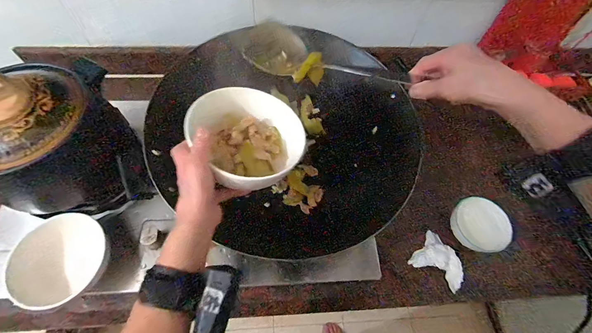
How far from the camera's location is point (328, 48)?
1.942 feet

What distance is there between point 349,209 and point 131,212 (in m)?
0.457

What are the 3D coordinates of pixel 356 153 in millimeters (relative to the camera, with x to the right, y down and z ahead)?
(131, -27, 607)

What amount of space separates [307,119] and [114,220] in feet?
1.454

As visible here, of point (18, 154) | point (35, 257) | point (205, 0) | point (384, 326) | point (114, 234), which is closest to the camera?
point (18, 154)

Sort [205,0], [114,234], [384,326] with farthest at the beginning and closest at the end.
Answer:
[384,326] > [205,0] > [114,234]

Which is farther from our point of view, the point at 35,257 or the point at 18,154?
the point at 35,257

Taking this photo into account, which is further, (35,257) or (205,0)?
(205,0)

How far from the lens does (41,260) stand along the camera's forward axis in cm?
48.3

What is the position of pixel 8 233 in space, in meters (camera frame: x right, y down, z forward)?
(-0.579, 0.134, 0.561)

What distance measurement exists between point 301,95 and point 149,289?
471 mm

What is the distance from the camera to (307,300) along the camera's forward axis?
54.1 cm

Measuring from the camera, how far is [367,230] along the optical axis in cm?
58.1

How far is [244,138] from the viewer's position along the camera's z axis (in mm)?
408

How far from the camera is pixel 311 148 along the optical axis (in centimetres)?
60.8

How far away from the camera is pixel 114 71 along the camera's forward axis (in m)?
0.713

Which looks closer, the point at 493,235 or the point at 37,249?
the point at 37,249

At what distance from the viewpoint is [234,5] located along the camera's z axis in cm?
64.5

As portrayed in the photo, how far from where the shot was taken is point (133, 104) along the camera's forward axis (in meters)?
0.697

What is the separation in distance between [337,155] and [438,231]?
0.275 meters

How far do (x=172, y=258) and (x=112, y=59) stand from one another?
64.8cm

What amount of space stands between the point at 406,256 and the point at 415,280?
0.155 ft

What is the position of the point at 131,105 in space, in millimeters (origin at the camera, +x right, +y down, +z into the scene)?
(-409, -153, 693)
